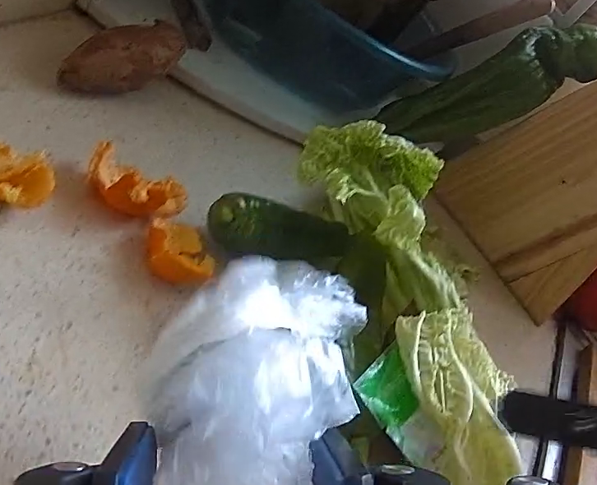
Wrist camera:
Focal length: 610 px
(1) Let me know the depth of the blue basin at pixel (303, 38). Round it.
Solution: Approximately 0.40 metres.
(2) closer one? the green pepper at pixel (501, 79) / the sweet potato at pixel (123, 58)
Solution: The sweet potato.
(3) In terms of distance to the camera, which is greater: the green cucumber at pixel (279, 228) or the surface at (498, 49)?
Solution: The surface at (498, 49).
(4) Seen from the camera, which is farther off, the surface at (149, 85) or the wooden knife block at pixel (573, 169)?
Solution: The wooden knife block at pixel (573, 169).
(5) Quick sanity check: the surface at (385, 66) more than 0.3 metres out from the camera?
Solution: Yes.
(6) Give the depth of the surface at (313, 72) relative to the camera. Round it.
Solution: Approximately 0.43 metres.
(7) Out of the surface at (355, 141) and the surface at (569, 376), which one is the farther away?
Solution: The surface at (569, 376).
